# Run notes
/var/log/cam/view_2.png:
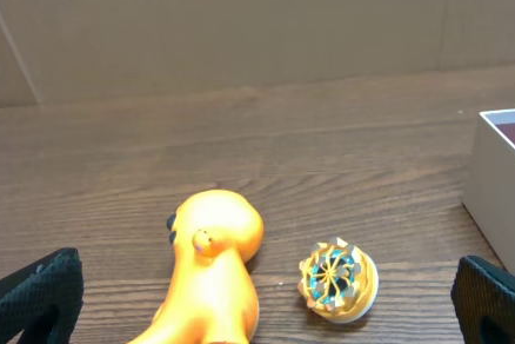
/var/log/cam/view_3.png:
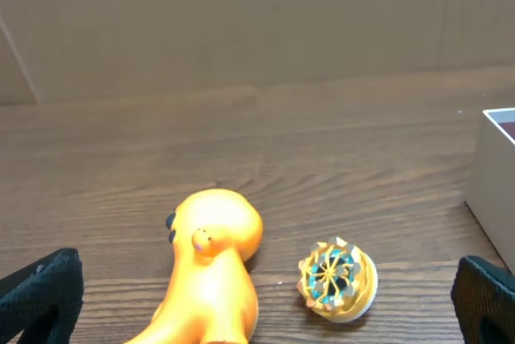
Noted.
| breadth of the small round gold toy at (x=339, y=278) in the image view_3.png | 5.2 cm |
